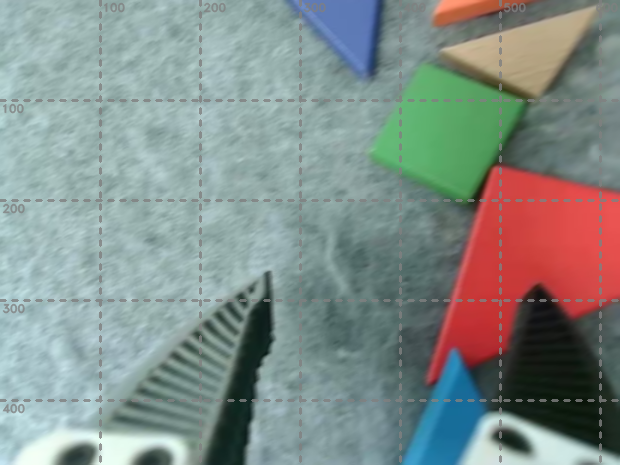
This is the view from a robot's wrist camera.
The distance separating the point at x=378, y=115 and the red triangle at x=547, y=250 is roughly 6.9 centimetres.
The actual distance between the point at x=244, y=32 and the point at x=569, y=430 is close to 16.6 centimetres.
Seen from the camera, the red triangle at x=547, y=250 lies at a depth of 12.7 centimetres.
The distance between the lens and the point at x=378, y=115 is 15.7 centimetres.
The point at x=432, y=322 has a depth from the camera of 14.1 centimetres.
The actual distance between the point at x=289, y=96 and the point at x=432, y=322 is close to 9.4 centimetres.
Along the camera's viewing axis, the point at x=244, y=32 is 17.7 centimetres out.
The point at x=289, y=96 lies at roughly 16.7 centimetres from the camera.
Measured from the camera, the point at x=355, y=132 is 15.8 centimetres away.
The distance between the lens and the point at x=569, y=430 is 6.9 centimetres.
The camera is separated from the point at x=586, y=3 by 14.5 centimetres.
